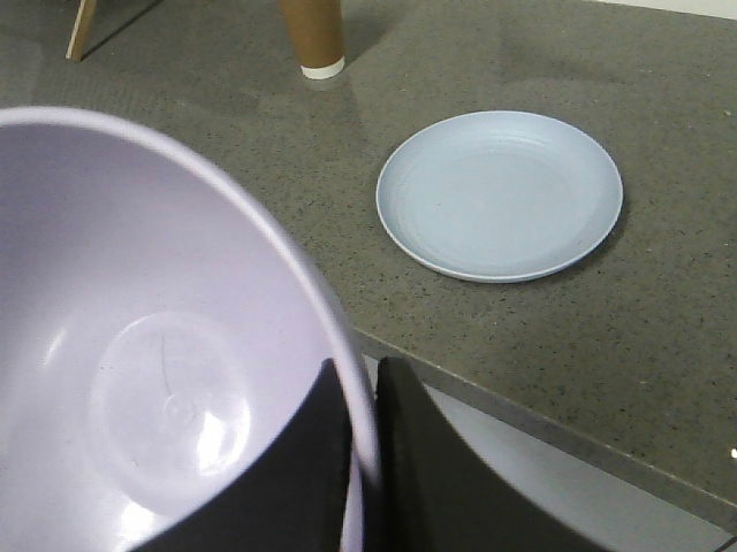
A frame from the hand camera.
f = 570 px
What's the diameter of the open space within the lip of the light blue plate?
20.8 centimetres.
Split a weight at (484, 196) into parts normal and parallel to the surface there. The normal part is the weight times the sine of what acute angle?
88°.
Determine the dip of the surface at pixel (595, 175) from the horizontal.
39°.
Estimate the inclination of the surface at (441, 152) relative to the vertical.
68°.
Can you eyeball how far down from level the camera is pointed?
51°.
